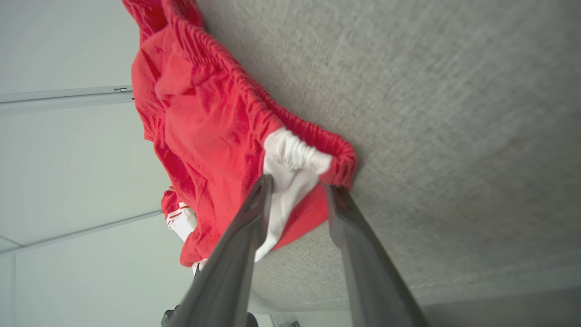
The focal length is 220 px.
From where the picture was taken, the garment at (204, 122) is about 0.132 m away.
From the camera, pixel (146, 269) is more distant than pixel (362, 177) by 0.954 m.
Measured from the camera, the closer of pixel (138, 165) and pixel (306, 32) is pixel (306, 32).
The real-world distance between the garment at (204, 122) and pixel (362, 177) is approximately 0.096 m.
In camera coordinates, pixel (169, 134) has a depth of 0.182 m.
